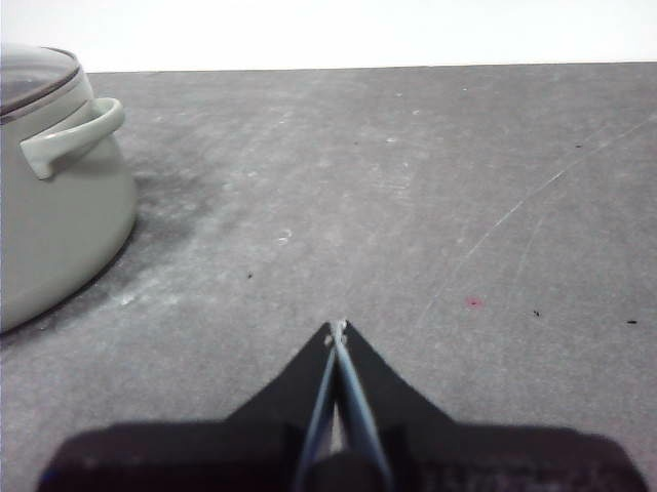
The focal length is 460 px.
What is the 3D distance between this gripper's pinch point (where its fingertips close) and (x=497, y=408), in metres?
0.143

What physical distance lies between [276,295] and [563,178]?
0.894 feet

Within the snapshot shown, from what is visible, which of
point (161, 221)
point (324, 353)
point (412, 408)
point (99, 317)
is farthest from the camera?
point (161, 221)

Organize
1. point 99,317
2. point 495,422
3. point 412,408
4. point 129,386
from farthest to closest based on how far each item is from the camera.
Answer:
point 99,317 > point 129,386 > point 495,422 > point 412,408

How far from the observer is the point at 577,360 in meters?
0.254

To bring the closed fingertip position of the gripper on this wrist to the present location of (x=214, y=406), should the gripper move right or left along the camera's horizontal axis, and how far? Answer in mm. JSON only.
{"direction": "left", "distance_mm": 66}

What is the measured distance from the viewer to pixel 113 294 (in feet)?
1.105

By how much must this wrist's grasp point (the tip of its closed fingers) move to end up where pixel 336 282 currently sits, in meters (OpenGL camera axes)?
(0.000, -0.001, -0.192)

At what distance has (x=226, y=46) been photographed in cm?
79.2

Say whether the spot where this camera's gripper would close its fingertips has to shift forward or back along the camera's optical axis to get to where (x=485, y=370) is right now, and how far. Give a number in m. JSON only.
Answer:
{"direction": "forward", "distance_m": 0.121}

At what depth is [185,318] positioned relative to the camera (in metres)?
0.310

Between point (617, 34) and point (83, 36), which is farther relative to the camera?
point (83, 36)

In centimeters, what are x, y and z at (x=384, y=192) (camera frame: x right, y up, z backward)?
(4.3, 4.8, -42.0)

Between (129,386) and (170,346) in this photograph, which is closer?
(129,386)

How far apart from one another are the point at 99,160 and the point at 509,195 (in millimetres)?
321

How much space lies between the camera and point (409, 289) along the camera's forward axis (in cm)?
31.3

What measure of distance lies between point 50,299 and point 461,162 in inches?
14.23

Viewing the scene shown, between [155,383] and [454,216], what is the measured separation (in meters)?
0.251

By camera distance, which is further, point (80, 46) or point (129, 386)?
point (80, 46)

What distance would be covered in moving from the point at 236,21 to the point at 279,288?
0.602 metres

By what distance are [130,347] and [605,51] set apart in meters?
0.705

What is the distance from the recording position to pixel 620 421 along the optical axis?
223 mm

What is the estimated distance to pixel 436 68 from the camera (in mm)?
709

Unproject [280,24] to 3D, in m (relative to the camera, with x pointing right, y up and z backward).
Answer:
(-0.090, 0.355, -0.747)

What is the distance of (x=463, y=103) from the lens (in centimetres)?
58.1

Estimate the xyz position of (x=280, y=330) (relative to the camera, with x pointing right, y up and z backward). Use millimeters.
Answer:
(-35, -55, -293)

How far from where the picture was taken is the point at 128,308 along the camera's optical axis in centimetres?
32.4
